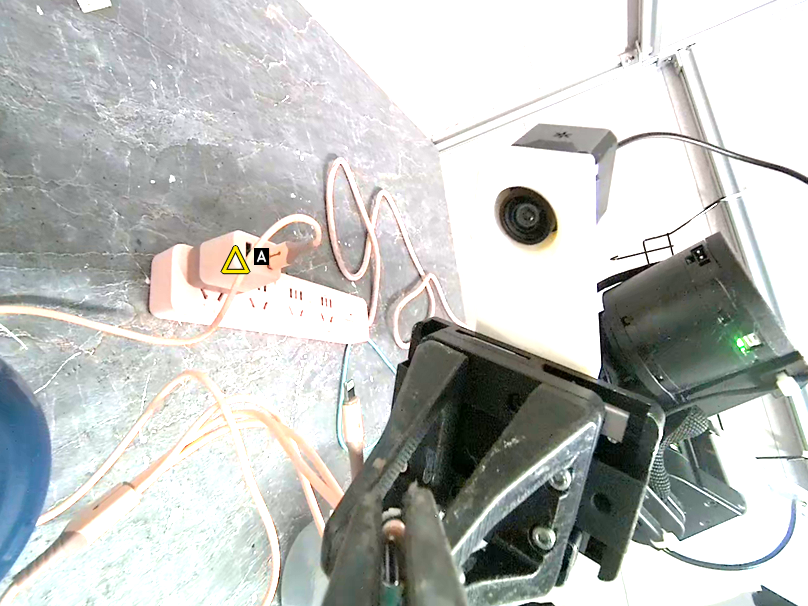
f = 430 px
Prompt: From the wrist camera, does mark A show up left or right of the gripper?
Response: Left

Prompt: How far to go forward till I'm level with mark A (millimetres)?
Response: Roughly 174 millimeters

